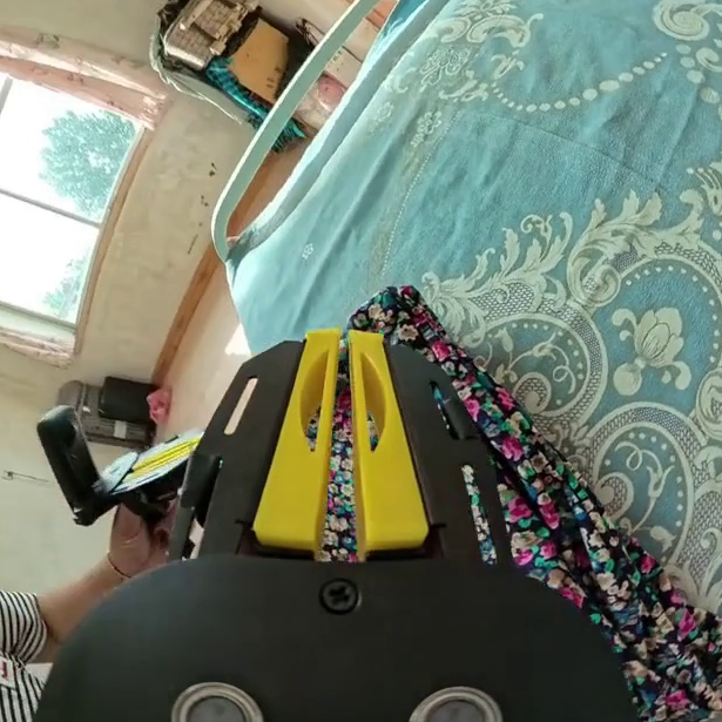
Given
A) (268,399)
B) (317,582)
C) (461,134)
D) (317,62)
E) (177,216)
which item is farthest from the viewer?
(177,216)

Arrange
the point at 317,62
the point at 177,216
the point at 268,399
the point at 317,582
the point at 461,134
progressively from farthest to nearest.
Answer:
the point at 177,216, the point at 317,62, the point at 461,134, the point at 268,399, the point at 317,582

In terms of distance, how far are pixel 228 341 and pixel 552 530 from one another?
84.72 inches

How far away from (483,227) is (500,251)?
29 millimetres

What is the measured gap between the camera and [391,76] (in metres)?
0.370

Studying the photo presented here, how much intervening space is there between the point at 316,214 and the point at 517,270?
297 mm

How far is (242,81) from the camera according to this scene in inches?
49.71

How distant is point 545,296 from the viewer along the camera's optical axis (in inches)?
7.61

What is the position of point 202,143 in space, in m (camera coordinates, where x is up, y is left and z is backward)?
(1.546, 1.114, -1.870)

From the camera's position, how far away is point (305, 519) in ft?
0.208

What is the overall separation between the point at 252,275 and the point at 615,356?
1.619 feet

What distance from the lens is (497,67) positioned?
0.799ft

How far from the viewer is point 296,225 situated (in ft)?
1.458

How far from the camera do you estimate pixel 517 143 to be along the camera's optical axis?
222 millimetres

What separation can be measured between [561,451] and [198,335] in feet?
9.253

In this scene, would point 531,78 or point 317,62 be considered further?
point 317,62

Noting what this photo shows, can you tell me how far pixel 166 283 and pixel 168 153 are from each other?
1.128 m

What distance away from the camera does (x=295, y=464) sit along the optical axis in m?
0.073

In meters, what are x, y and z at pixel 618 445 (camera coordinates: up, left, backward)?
(-0.047, -0.141, -0.146)

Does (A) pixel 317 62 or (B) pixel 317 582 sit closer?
(B) pixel 317 582

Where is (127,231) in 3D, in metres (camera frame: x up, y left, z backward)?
(1.008, 1.831, -2.068)

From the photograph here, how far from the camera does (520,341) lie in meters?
0.201

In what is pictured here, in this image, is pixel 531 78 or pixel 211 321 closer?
pixel 531 78
